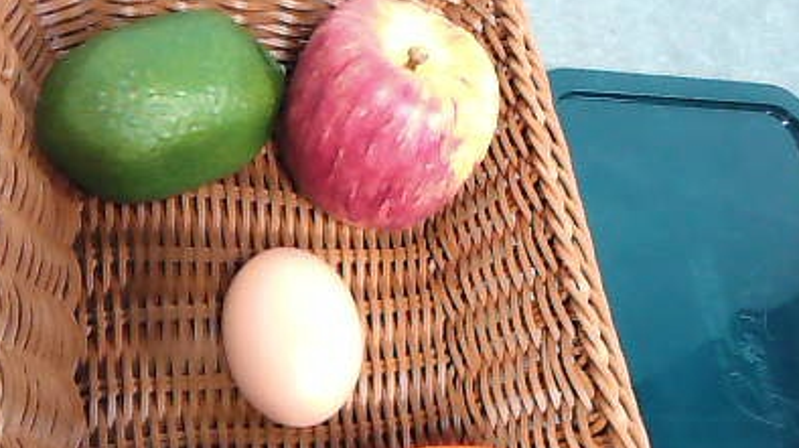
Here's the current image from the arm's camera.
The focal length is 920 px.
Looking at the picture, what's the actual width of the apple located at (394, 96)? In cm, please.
Approximately 6.7 cm.
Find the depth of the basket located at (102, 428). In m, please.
Approximately 0.285 m.
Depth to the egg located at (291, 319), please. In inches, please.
Approximately 11.0 in.
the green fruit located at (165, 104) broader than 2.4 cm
Yes.
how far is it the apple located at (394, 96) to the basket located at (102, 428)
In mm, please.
Approximately 137 mm.
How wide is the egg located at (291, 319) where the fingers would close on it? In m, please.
Approximately 0.043 m.
